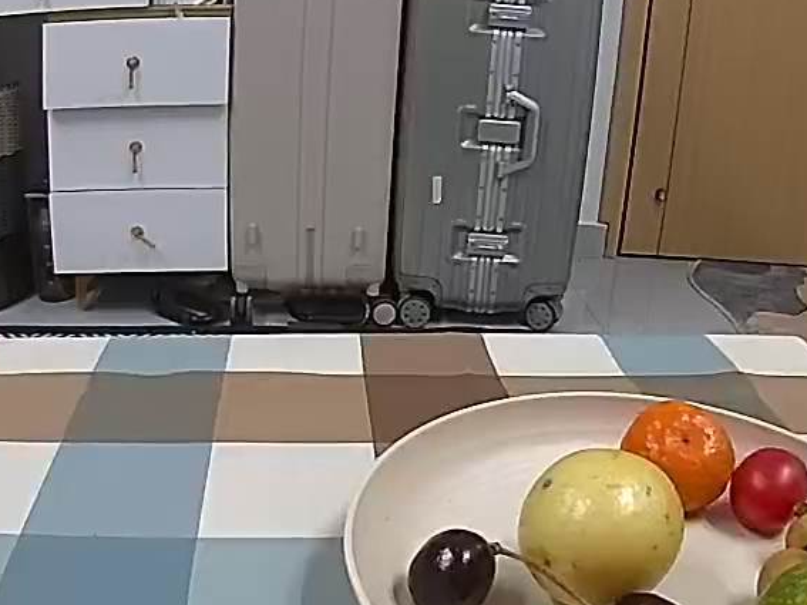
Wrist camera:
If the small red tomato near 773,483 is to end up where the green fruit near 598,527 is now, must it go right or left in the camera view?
left
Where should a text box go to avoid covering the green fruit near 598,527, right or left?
left
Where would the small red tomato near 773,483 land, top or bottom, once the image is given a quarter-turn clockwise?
bottom
